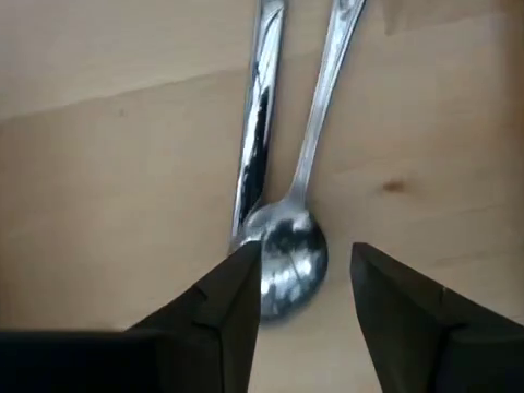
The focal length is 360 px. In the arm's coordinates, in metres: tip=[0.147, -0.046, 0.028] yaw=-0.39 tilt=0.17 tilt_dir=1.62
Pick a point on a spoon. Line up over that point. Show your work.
Spoon: pixel (289, 257)
Spot straight below the gripper: (309, 224)
Error right in the picture ≈ -0.008 m
Error up in the picture ≈ -0.014 m
Picture right, in the arm's axes = (cos(yaw), sin(yaw)) = (cos(-0.39), sin(-0.39)) = (0.925, -0.380)
Picture up, in the arm's axes = (-sin(yaw), cos(yaw)) = (0.380, 0.925)
Move = error right × picture right + error up × picture up = -0.008 × (0.925, -0.380) + (-0.014) × (0.380, 0.925) = (-0.013, -0.010) m
New position = tip + move = (0.147, -0.046) + (-0.013, -0.010) = (0.134, -0.056) m
Length of the move = √((-0.013)² + (-0.010)²) = 0.016 m
Lined up before the move (within 0.02 m)? 0.016 < 0.02, so yes
